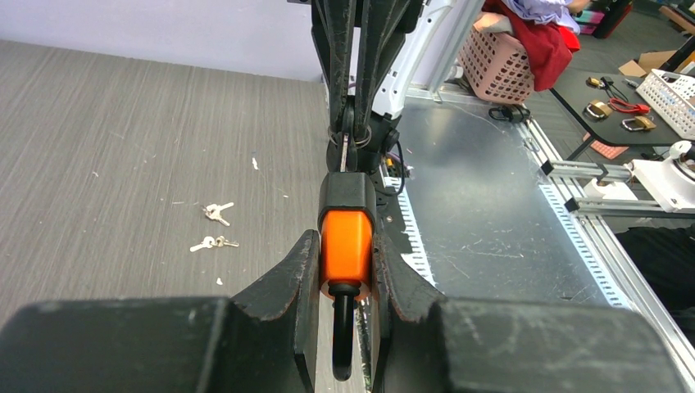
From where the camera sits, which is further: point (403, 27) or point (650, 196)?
point (650, 196)

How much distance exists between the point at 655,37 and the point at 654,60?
1671 mm

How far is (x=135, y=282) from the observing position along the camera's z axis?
467 mm

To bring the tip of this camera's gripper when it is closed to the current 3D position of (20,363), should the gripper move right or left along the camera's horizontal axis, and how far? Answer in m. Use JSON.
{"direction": "left", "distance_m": 0.026}

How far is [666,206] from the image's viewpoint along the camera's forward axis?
803mm

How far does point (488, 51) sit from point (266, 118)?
0.587 metres

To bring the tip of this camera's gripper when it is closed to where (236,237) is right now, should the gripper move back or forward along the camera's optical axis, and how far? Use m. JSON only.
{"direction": "forward", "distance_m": 0.393}

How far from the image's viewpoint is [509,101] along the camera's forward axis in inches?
36.96

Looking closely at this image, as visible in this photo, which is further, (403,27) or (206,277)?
(206,277)

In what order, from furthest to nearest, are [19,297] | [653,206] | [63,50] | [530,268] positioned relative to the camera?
[653,206], [63,50], [530,268], [19,297]

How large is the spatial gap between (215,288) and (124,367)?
0.497 metres

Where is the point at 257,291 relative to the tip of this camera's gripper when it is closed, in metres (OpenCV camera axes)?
(-0.019, 0.004, -0.066)

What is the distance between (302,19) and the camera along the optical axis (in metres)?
0.759

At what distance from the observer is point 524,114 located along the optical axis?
3.075ft

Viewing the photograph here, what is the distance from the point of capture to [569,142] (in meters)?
2.162

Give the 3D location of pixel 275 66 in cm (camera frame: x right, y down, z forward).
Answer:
(-16.9, -31.2, 83.4)

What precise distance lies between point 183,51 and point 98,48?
0.553 ft

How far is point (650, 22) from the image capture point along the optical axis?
15.429 ft

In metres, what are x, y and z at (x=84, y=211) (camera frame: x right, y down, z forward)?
(-0.384, 0.019, 0.511)

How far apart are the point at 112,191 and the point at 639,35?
5706 millimetres

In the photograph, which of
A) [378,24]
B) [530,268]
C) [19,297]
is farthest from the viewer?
[530,268]

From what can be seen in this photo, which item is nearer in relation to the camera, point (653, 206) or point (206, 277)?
point (206, 277)

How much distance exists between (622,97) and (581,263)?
36.63 inches

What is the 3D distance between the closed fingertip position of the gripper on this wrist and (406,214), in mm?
514

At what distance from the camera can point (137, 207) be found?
21.06 inches

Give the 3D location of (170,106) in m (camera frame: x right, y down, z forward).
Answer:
(-0.345, -0.181, 0.688)

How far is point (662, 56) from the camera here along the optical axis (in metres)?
3.204
